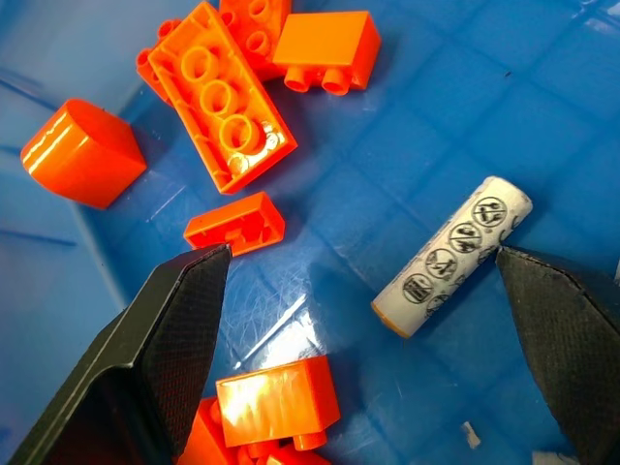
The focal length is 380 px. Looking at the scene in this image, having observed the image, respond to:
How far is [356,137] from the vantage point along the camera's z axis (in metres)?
0.130

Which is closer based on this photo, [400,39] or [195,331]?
[195,331]

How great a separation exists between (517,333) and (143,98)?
0.578 ft

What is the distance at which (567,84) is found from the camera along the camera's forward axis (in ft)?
0.353

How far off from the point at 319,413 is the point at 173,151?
11.7 centimetres

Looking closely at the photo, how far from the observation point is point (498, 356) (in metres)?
0.098

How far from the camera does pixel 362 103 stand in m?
0.132

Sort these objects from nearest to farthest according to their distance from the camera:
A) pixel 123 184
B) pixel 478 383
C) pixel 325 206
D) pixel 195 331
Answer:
pixel 195 331 → pixel 478 383 → pixel 325 206 → pixel 123 184

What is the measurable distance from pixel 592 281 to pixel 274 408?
0.268 ft

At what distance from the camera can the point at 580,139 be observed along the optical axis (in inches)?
4.05

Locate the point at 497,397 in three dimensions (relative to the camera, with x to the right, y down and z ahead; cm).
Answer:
(4.9, 4.2, 9.7)

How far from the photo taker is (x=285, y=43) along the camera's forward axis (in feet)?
0.426

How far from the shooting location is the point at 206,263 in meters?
0.087

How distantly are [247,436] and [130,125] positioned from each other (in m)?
0.143

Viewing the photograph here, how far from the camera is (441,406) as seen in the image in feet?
0.332

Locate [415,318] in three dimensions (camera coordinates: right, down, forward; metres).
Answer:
(0.030, 0.023, 0.104)

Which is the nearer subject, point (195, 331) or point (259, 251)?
point (195, 331)

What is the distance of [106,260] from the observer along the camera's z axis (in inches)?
6.38

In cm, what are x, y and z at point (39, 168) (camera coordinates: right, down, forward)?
(-10.4, -2.5, 14.6)

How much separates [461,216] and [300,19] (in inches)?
3.37

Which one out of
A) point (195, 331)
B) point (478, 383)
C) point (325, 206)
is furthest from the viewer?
point (325, 206)

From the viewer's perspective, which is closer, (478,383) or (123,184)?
(478,383)

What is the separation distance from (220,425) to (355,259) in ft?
0.215
